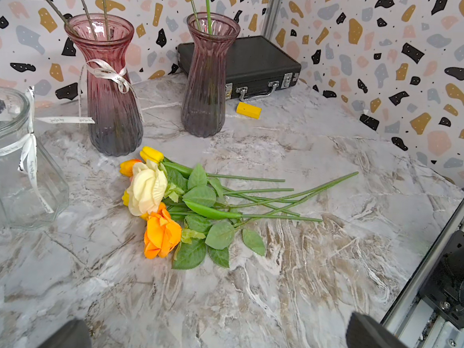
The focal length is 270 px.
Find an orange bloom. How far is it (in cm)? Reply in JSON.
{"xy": [163, 231], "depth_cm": 40.0}
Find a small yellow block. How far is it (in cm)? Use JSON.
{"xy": [245, 109], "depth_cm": 67.3}
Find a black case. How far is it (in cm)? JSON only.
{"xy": [261, 71], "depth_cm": 70.5}
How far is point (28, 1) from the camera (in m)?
0.49
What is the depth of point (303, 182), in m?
0.57
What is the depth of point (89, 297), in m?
0.37
